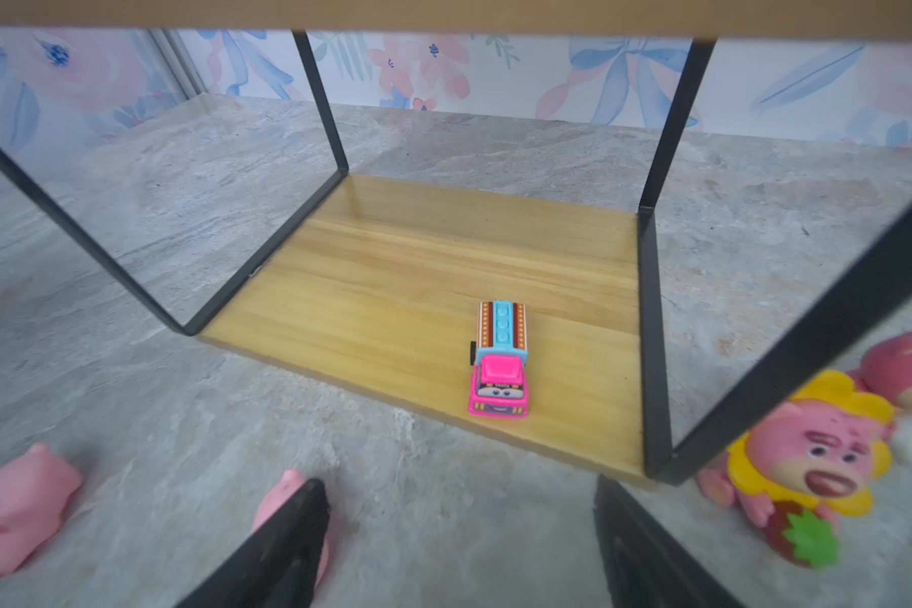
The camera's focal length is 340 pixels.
The lateral move that lines the hand up with the toy vehicle seen at <498, 351> is 2.0 cm right.
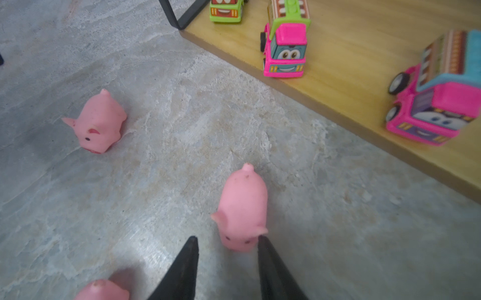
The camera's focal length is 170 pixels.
The lateral move that lines the hand up with the pink truck seen at <421, 121> is 11.0 cm right.
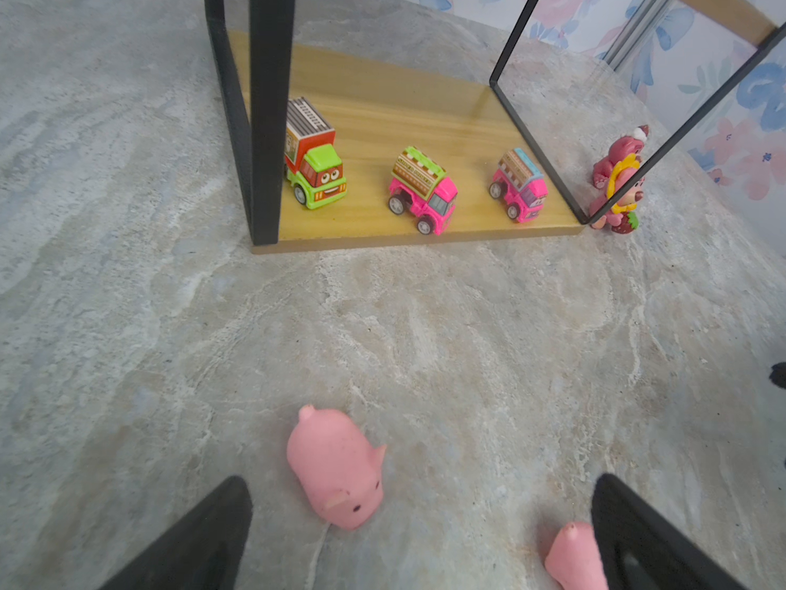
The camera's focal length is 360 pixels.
The lateral move that lines the hand up with the pink truck seen at <520, 182> is 8.1 cm right.
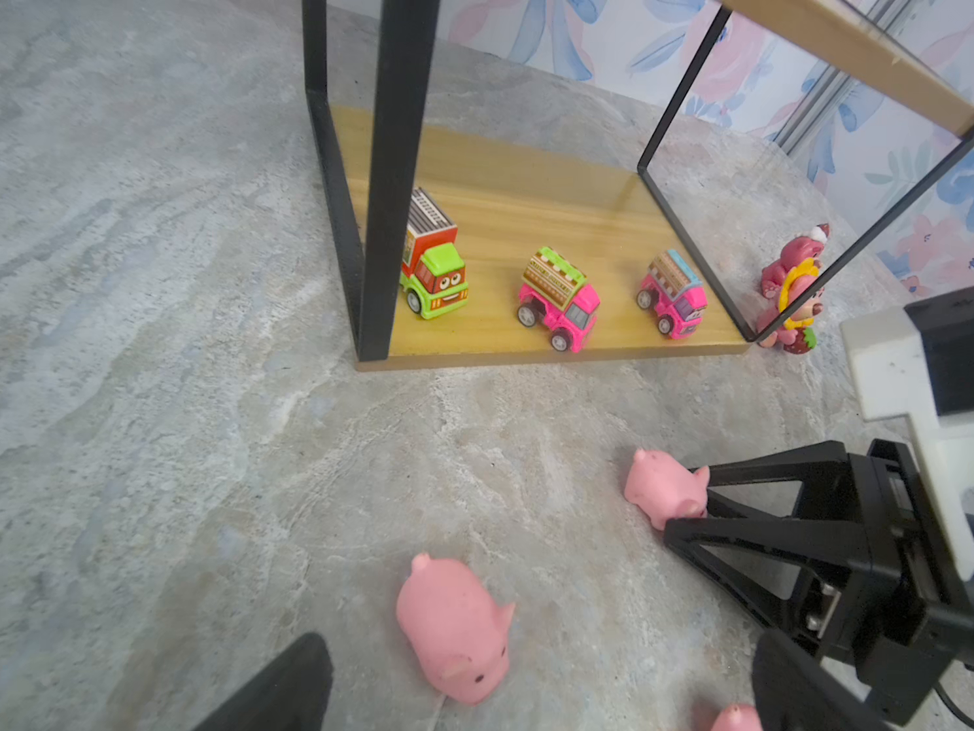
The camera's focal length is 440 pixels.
The lateral move that lines the hand up with the pink truck seen at <558, 298> is 1.2 cm right.
